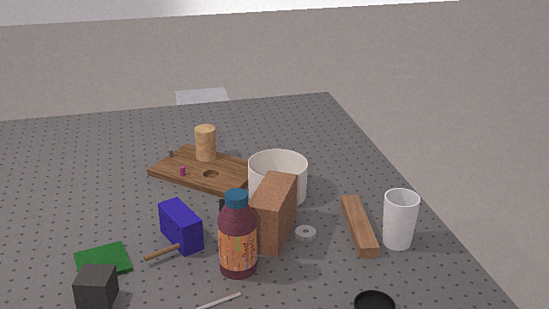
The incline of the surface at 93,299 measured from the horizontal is 90 deg.
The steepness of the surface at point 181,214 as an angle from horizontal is 0 deg.
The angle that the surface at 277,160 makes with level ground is 89 deg.
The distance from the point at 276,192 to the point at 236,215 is 4.0 inches.
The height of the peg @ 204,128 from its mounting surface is 2.3 inches.
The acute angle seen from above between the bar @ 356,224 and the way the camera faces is 6 deg.
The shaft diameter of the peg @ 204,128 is 1.5 inches.
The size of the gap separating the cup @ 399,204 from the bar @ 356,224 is 0.5 inches.
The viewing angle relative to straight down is 62 deg.
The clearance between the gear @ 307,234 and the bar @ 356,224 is 2.0 inches.
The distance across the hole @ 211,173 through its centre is 1.1 inches.
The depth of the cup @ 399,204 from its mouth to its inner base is 2.9 inches.
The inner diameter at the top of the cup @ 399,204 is 1.8 inches.
